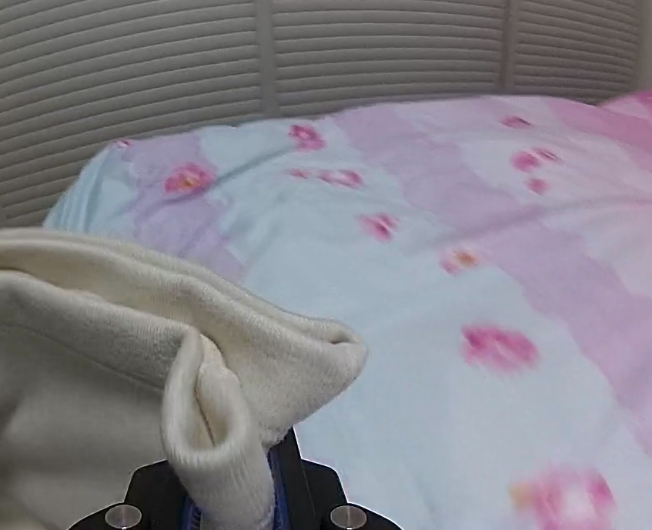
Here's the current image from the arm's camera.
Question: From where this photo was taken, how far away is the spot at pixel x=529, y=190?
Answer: 630 millimeters.

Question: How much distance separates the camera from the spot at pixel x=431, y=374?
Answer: 387 millimeters.

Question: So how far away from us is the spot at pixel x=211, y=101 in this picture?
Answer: 1248 millimeters.

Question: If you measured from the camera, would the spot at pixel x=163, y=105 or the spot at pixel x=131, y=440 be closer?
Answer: The spot at pixel x=131, y=440.

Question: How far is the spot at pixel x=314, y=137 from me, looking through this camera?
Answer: 814 millimeters.

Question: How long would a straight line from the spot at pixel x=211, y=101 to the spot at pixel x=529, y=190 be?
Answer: 932 millimeters.

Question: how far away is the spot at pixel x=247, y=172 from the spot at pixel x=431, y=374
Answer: 442 millimeters.

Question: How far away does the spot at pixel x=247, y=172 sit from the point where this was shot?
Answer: 703 millimeters.

